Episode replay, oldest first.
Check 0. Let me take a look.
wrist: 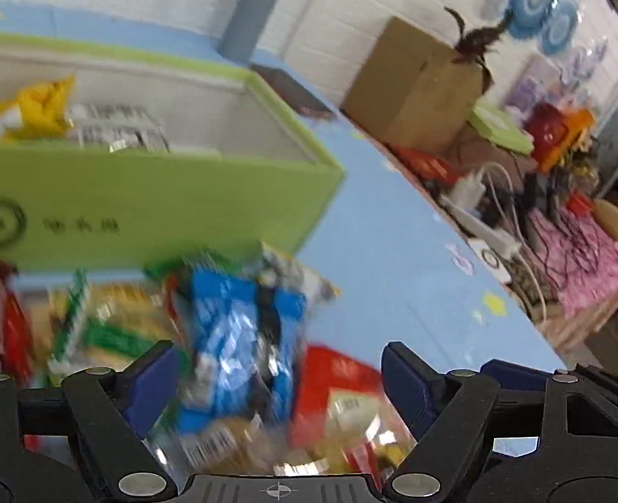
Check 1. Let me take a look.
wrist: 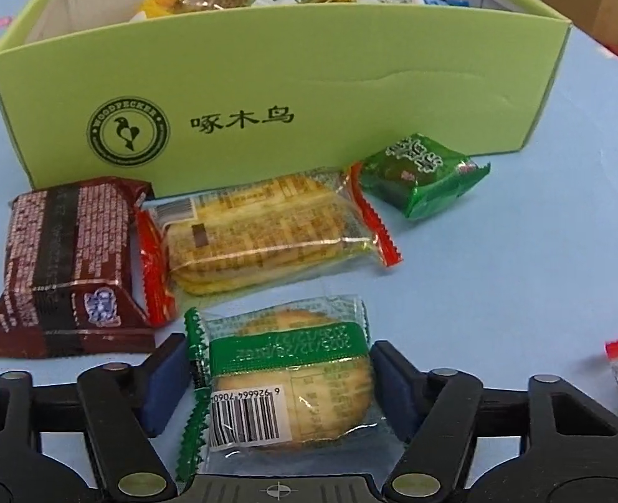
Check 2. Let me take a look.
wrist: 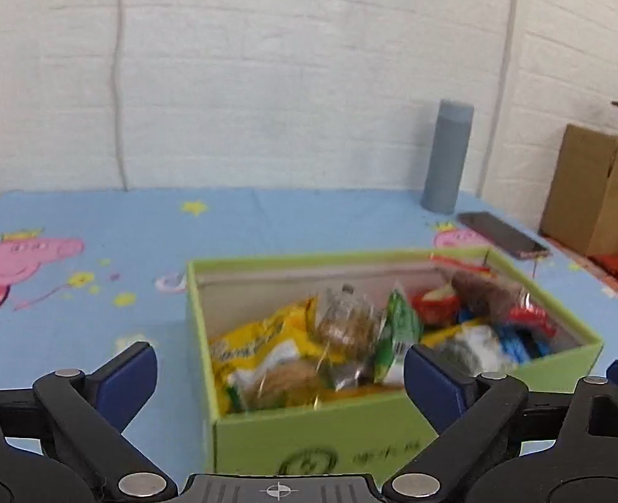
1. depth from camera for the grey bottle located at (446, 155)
roughly 73.2 cm
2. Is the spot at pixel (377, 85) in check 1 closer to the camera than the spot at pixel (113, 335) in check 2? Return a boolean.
true
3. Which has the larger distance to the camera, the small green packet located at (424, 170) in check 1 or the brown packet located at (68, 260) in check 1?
the small green packet
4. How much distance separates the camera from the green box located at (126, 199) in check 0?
roughly 24.7 cm
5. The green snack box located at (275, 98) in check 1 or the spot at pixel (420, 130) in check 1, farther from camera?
the spot at pixel (420, 130) in check 1
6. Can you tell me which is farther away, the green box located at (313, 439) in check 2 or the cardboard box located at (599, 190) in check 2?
the cardboard box
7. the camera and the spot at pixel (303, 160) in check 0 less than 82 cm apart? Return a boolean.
true
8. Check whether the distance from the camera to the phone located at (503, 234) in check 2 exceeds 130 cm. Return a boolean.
false
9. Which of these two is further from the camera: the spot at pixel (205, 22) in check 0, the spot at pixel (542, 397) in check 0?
the spot at pixel (205, 22) in check 0
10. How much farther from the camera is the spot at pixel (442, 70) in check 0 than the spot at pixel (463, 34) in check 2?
17.2 cm
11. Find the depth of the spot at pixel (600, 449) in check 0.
roughly 6.3 cm
